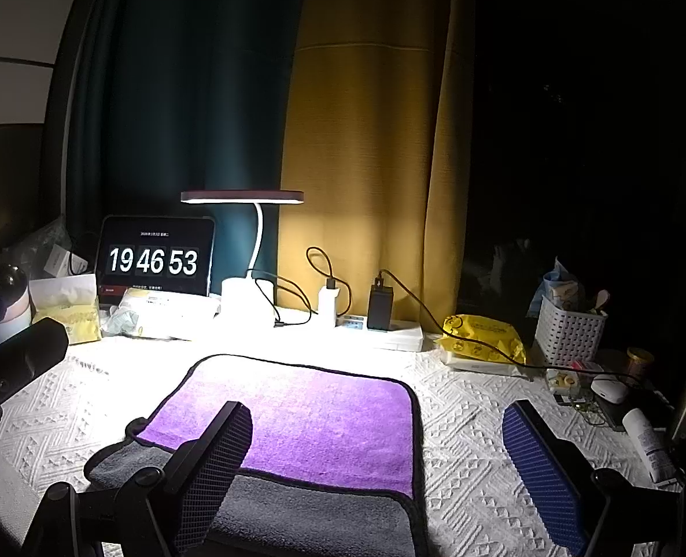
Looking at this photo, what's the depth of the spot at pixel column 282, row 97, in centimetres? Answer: About 57.9 cm.
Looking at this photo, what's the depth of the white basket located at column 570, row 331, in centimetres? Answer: About 47.8 cm.
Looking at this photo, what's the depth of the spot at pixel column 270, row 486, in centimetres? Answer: About 27.2 cm.
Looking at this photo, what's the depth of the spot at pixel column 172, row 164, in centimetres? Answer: About 64.8 cm.
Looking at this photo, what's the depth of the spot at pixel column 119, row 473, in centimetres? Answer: About 23.6 cm.
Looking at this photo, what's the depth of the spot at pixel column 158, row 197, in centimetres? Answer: About 66.8 cm.
